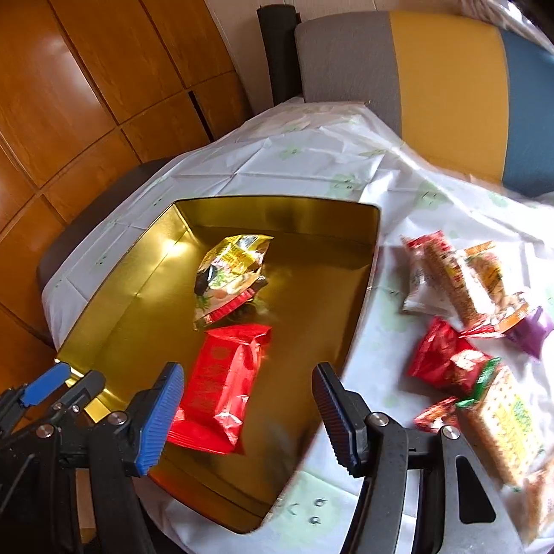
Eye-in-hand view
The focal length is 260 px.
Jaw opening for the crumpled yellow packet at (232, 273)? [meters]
0.06 m
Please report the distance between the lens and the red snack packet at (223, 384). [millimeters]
190 mm
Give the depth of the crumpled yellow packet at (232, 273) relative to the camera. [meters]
0.24 m
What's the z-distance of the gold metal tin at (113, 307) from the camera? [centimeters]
30 cm
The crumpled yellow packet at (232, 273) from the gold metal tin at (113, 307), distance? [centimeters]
17 cm
